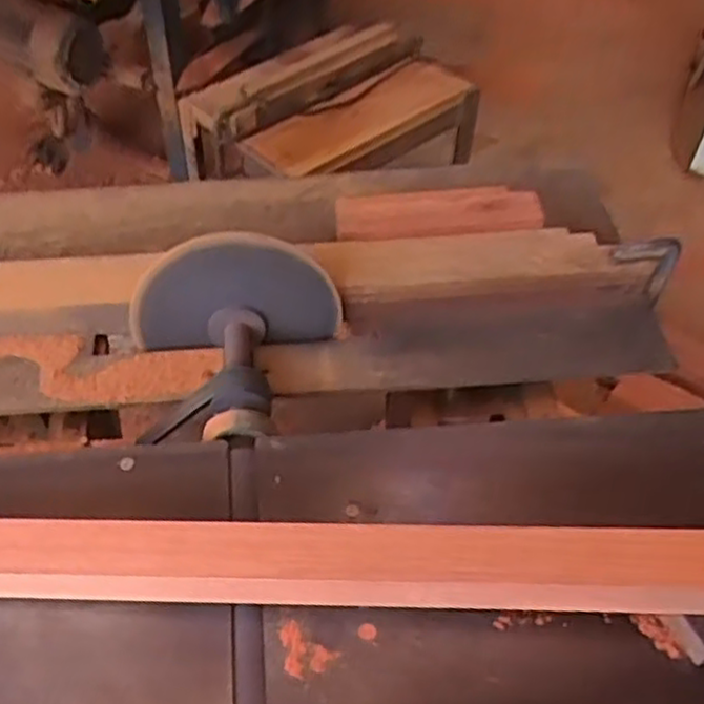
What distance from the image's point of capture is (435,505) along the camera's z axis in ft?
2.404

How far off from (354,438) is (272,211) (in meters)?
0.445

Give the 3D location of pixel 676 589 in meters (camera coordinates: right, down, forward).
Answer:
(0.252, 0.188, 0.596)

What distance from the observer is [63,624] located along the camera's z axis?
0.612m

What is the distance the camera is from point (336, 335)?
0.955m

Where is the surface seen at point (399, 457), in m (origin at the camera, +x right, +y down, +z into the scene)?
(0.045, 0.106, 0.740)

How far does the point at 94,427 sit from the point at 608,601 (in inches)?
23.53

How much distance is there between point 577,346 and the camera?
948 mm

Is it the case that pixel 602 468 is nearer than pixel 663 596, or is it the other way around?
pixel 663 596

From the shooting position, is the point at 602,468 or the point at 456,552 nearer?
the point at 456,552

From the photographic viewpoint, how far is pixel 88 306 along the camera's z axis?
91.5 centimetres

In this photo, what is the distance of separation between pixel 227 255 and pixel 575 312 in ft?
1.330

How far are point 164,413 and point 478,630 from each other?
0.441 metres

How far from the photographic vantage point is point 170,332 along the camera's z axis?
94.0cm

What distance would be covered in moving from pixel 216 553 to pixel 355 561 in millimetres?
114

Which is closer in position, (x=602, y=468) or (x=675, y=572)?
(x=675, y=572)

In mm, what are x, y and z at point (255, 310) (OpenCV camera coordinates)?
(-114, -38, 928)

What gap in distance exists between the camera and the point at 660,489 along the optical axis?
0.755m

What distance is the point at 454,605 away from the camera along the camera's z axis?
61.3cm

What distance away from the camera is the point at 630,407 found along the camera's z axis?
1762 mm

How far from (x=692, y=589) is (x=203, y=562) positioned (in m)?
0.386
